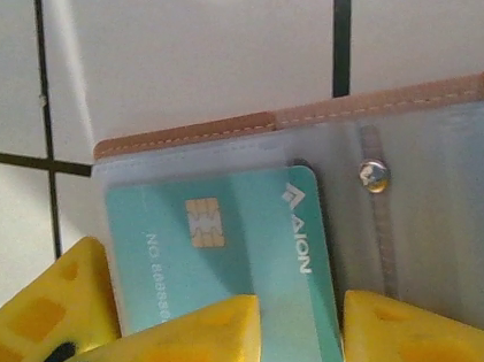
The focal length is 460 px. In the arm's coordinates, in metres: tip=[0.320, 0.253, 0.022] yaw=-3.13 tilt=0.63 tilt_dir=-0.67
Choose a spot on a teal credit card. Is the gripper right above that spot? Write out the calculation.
Teal credit card: pixel (224, 237)
Going straight down, the gripper lands at: (305, 312)
Gap right in the picture ≈ -0.018 m
Gap up in the picture ≈ 0.015 m
Picture right, in the arm's axes = (cos(yaw), sin(yaw)) = (cos(-3.13), sin(-3.13)) = (-1.000, -0.012)
Picture up, in the arm's axes = (-sin(yaw), cos(yaw)) = (0.012, -1.000)
Move = gap right · picture right + gap up · picture up = -0.018 · (-1.000, -0.012) + 0.015 · (0.012, -1.000) = (0.018, -0.015) m
Target = tip + move = (0.320, 0.253) + (0.018, -0.015) = (0.338, 0.238) m
Distance to move = √(0.018² + (-0.015)²) = 0.023 m
Lined up (within 0.02 m)? 0.023 ≥ 0.02, so no
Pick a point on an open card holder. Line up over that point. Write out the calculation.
Open card holder: pixel (406, 108)
Going straight down, the gripper lands at: (305, 312)
Gap right in the picture ≈ 0.019 m
Gap up in the picture ≈ 0.043 m
Picture right, in the arm's axes = (cos(yaw), sin(yaw)) = (cos(-3.13), sin(-3.13)) = (-1.000, -0.012)
Picture up, in the arm's axes = (-sin(yaw), cos(yaw)) = (0.012, -1.000)
Move = gap right · picture right + gap up · picture up = 0.019 · (-1.000, -0.012) + 0.043 · (0.012, -1.000) = (-0.018, -0.043) m
Target = tip + move = (0.320, 0.253) + (-0.018, -0.043) = (0.302, 0.210) m
Distance to move = √((-0.018)² + (-0.043)²) = 0.047 m
Lined up before the move (within 0.02 m)? 0.047 ≥ 0.02, so no
